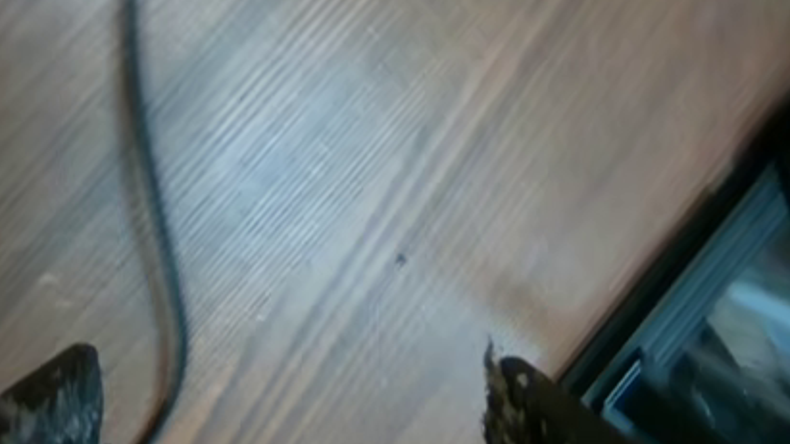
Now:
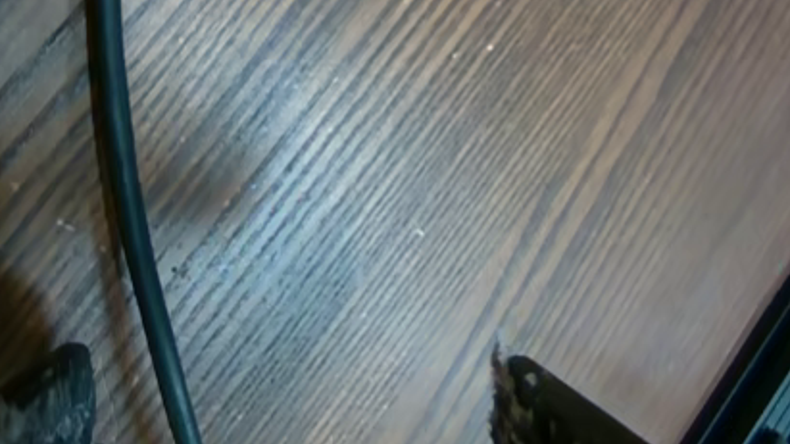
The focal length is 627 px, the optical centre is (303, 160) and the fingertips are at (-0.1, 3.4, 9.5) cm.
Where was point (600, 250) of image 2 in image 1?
[475, 181]
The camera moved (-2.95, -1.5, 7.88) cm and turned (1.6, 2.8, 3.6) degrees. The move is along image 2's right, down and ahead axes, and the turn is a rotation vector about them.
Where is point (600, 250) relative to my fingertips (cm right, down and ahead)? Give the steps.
In image 1: (475, 181)
Lens distortion: small
Without the rotation = (475, 181) rotated by (-1.6, -2.8, -3.6) degrees = (444, 188)
Shift in x = 444 - 600 = -156 px
Pixels from centre = 444 - 303 = 141 px
Depth = (focal length * move right - pixels from centre * move ahead) / shift = (627 * (-2.95) - 141 * 7.88) / (-156) = (-1849.65 - 1111.08) / (-156) = -2960.73 / (-156) = 19.0 cm
Right of the camera = (x - centre x) * depth / focal length = (600 - 303) * 19.0 / 627 = 9.0 cm
Down from the camera = (y - centre y) * depth / focal length = (250 - 160) * 19.0 / 627 = 2.7 cm
Offset = (right, down, depth) - fingertips = (9.0, 2.7, 19.0) - (-0.1, 3.4, 9.5) = (9.1, -0.7, 9.5) cm
Between the fingers? no
